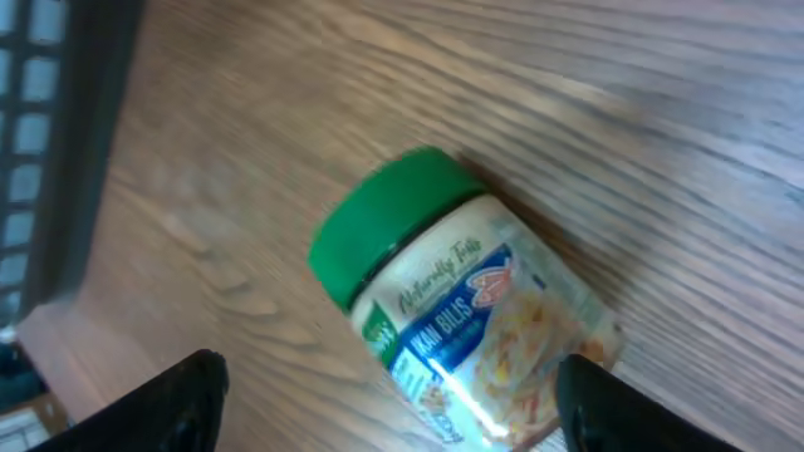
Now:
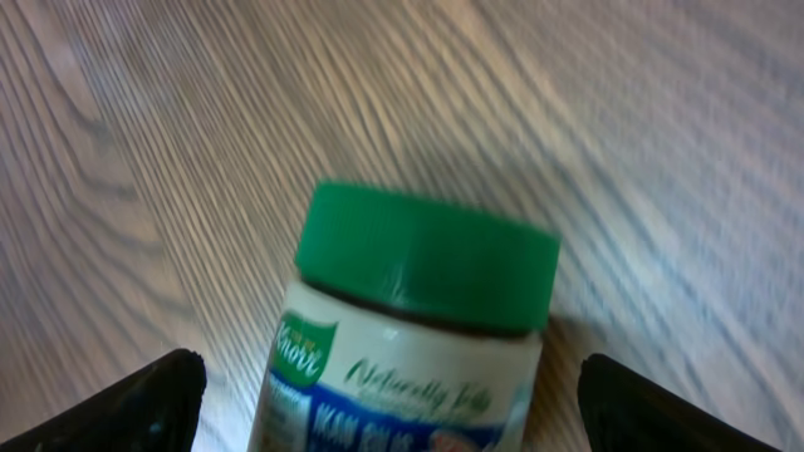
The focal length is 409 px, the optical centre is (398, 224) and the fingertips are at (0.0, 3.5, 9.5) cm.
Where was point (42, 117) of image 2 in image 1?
[179, 267]
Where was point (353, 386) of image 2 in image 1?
[410, 313]
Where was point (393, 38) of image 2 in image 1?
[348, 82]
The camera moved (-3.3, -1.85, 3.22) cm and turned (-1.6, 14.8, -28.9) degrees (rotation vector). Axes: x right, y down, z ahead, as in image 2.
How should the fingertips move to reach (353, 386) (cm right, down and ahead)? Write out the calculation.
Match in image 1: (410, 313)
Lens distortion: small
With the camera's turn undone = (410, 313) rotated by (1.6, -14.8, 28.9) degrees = (264, 273)
Parallax in y = 273 - 386 = -113 px
Pixels from centre = 273 - 224 = 49 px
Depth = (focal length · move down - pixels from centre · move ahead) / parallax = (409 · (-1.85) - 49 · 3.22) / (-113) = (-756.65 - 157.78) / (-113) = -914.43 / (-113) = 8.1 cm
Right of the camera = (x - centre x) · depth / focal length = (353 - 398) · 8.1 / 409 = -0.9 cm
Down from the camera = (y - centre y) · depth / focal length = (386 - 224) · 8.1 / 409 = 3.2 cm
From the fingertips = (right, down, depth) - fingertips = (-0.9, 3.2, 8.1) - (0.0, 3.5, 9.5) = (-0.9, -0.3, -1.4) cm
Between the fingers? yes
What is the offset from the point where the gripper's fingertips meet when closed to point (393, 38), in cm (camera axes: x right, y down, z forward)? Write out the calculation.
Match in image 1: (348, 82)
Lens distortion: small
With the camera's turn undone = (348, 82) rotated by (1.6, -14.8, 28.9) degrees = (323, 29)
Parallax in x = 323 - 393 = -70 px
Pixels from centre = 323 - 398 = -75 px
Depth = (focal length · move right - pixels from centre · move ahead) / parallax = (409 · (-3.3) - (-75) · 3.22) / (-70) = (-1349.7 - (-241.5)) / (-70) = -1108.2 / (-70) = 15.8 cm
Right of the camera = (x - centre x) · depth / focal length = (393 - 398) · 15.8 / 409 = -0.2 cm
Down from the camera = (y - centre y) · depth / focal length = (38 - 224) · 15.8 / 409 = -7.2 cm
From the fingertips = (right, down, depth) - fingertips = (-0.2, -7.2, 15.8) - (0.0, 3.5, 9.5) = (-0.2, -10.7, 6.3) cm
Between the fingers? no
